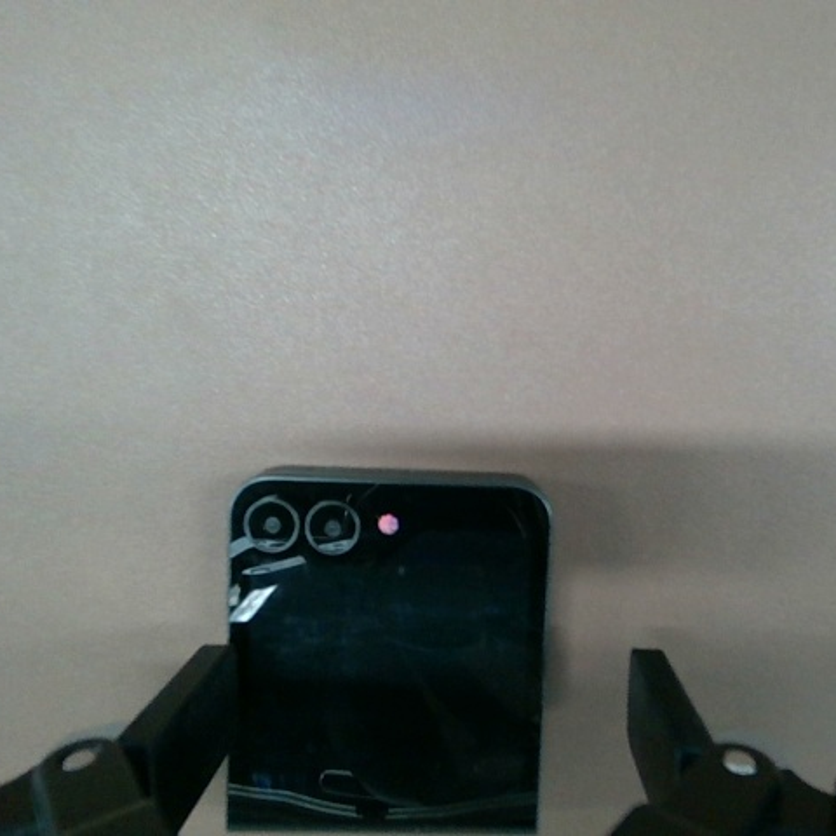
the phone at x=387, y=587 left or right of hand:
Left.
